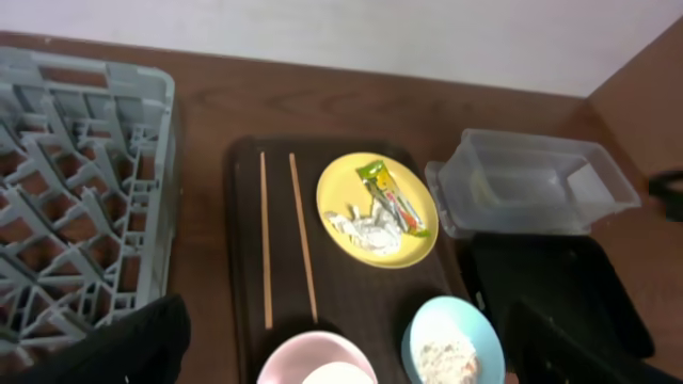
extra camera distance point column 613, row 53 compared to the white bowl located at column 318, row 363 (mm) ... 448
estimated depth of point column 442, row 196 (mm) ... 561
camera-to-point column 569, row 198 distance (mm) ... 663
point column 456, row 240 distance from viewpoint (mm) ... 526
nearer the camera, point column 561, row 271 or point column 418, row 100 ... point column 561, row 271
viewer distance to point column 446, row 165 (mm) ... 563
